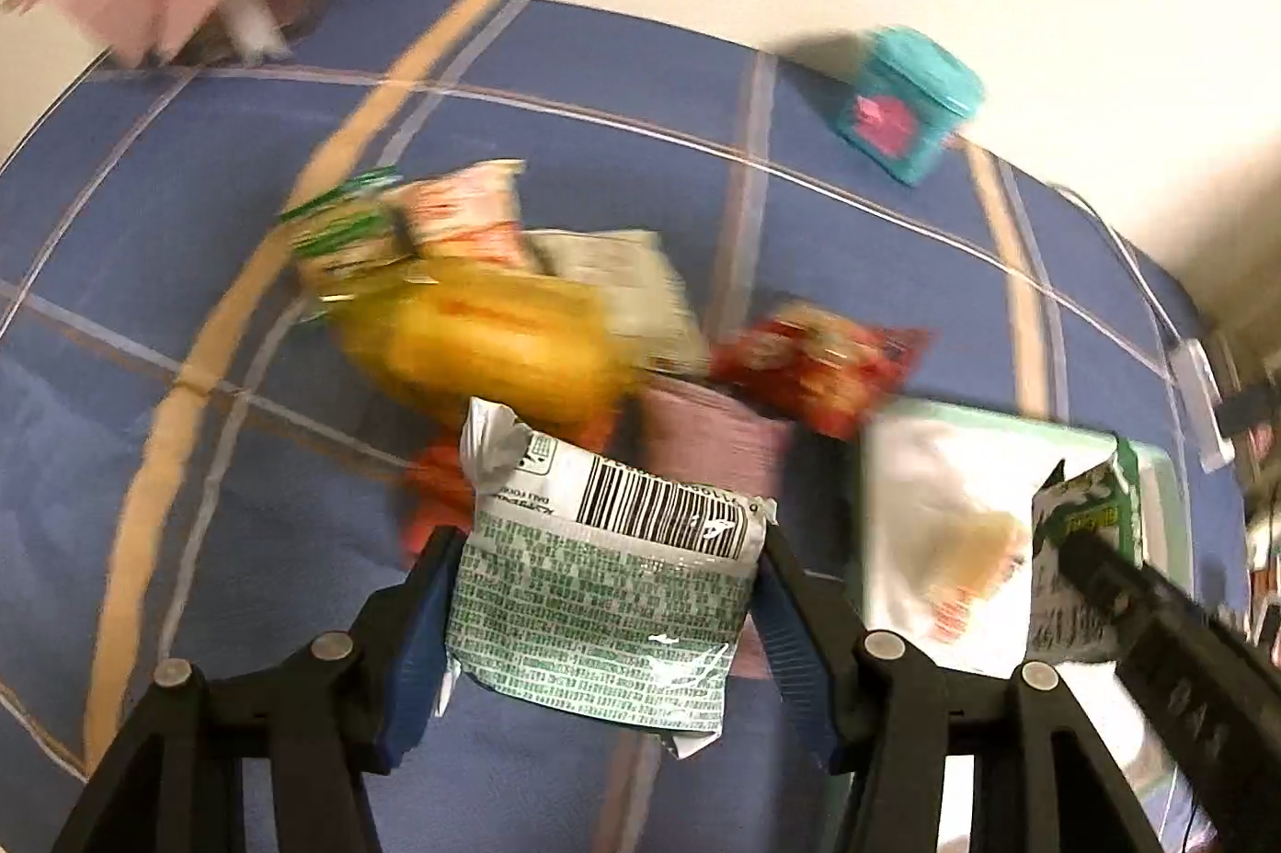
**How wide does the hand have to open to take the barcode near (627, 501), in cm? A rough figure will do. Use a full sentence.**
Measured across, the barcode near (627, 501) comes to 1cm.

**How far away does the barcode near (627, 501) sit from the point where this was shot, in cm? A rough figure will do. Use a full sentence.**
The distance between the lens and the barcode near (627, 501) is 10cm.

